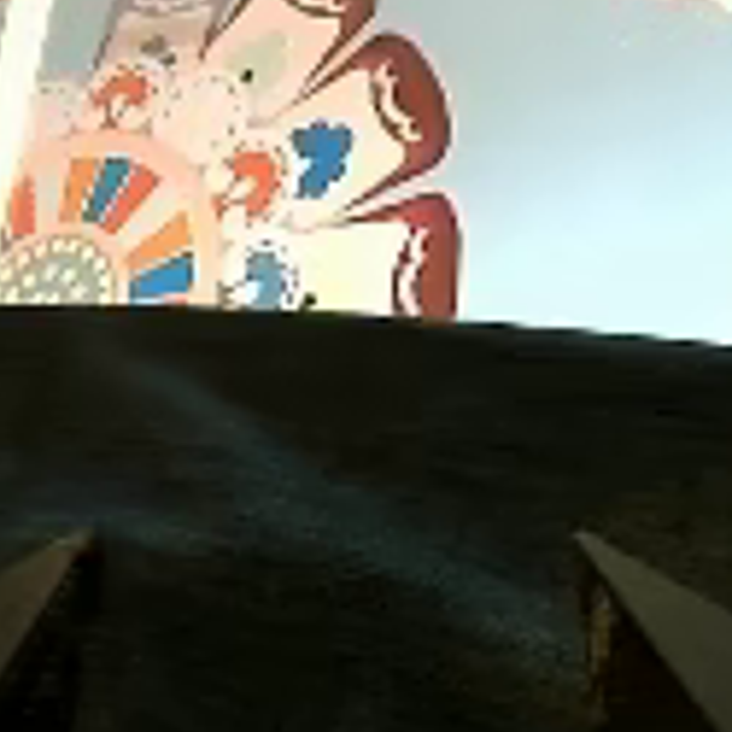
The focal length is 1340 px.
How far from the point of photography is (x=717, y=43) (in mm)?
588

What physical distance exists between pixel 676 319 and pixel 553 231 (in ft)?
0.230

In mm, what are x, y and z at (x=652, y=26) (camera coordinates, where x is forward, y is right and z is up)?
(607, 125, 149)

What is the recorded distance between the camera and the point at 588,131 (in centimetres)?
59.4

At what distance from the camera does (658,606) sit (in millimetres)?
159

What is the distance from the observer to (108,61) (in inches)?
30.25

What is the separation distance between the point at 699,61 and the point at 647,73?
0.072 ft

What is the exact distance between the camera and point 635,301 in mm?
547

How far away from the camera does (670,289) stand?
1.783 feet

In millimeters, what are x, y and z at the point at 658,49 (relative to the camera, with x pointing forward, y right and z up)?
(600, 126, 137)

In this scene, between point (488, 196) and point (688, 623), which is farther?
point (488, 196)

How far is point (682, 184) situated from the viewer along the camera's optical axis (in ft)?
1.847

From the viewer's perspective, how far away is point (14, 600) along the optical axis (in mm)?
145

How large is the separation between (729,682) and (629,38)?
50.9 cm

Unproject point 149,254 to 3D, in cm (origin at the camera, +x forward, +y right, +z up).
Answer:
(68.2, -11.1, 5.7)

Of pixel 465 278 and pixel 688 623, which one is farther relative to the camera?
pixel 465 278

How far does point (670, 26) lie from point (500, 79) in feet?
0.253

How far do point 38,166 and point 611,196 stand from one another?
34.0 cm

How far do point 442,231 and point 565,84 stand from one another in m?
0.085

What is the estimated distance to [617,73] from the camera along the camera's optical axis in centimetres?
60.2
